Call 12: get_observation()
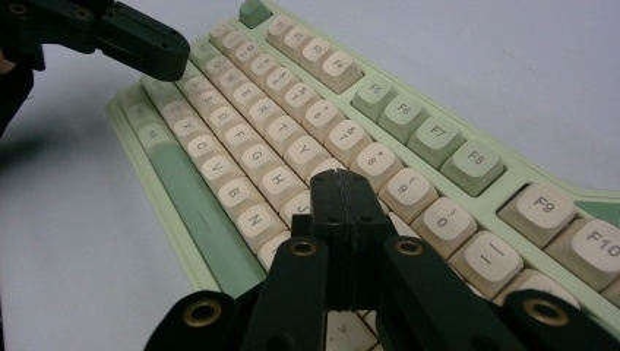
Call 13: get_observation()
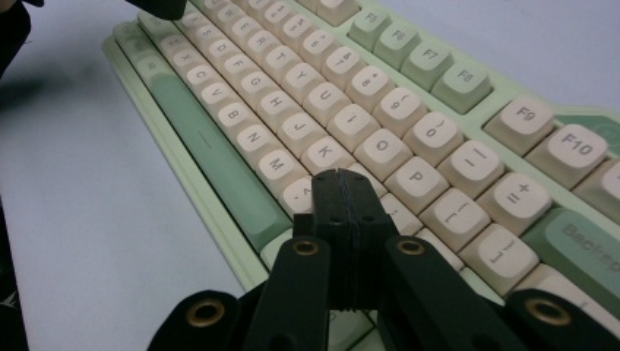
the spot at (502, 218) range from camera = 109 millimeters
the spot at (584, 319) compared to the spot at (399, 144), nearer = The spot at (584, 319)
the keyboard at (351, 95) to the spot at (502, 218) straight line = 80 millimeters
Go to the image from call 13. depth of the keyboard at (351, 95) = 148 millimeters
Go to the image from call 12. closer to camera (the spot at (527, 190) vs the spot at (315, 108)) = The spot at (527, 190)
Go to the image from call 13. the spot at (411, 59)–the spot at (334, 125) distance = 47 millimeters
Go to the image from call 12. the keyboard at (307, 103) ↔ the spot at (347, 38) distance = 107 millimeters
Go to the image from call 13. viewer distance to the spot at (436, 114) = 128 millimeters
